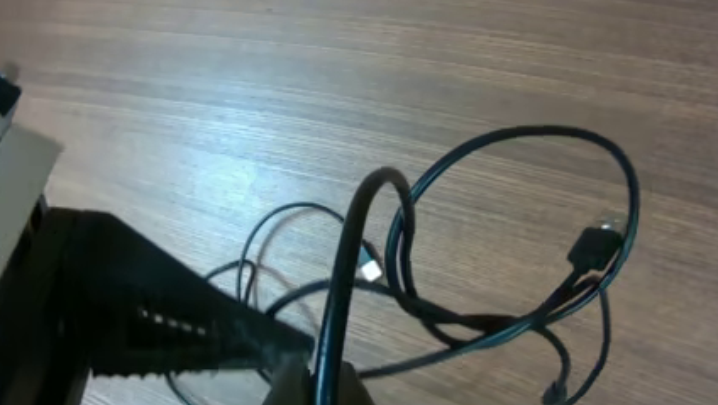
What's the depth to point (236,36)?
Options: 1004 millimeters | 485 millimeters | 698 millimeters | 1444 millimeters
485 millimeters
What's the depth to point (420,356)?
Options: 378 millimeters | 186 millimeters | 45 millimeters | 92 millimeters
378 millimeters
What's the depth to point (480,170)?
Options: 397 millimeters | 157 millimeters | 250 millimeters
397 millimeters
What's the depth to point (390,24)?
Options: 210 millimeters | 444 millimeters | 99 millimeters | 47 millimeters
444 millimeters
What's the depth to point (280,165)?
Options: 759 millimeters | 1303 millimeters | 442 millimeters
442 millimeters
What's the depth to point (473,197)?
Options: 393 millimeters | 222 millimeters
393 millimeters
